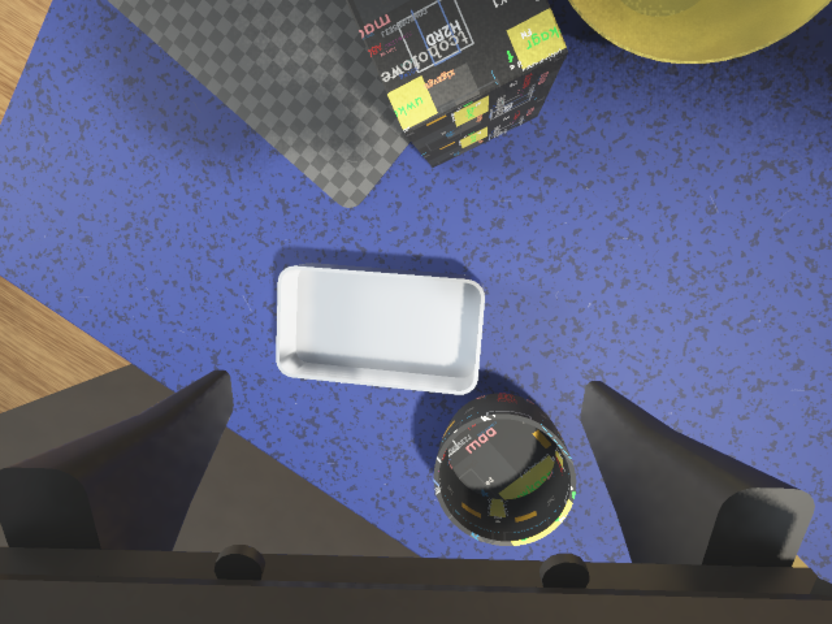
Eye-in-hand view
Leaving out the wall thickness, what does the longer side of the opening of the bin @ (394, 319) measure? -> 11.7 cm
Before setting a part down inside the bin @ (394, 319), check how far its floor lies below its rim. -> 2.8 cm
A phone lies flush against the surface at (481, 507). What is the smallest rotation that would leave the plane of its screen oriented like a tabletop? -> 86 deg
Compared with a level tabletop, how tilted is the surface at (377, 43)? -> 0 deg
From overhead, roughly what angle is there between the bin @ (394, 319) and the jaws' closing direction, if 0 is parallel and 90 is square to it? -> 2 deg
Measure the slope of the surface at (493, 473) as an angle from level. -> 0 deg
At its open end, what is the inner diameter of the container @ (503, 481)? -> 7.3 cm
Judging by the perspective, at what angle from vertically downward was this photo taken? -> 12 deg
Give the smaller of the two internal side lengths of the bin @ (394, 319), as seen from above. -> 6.3 cm
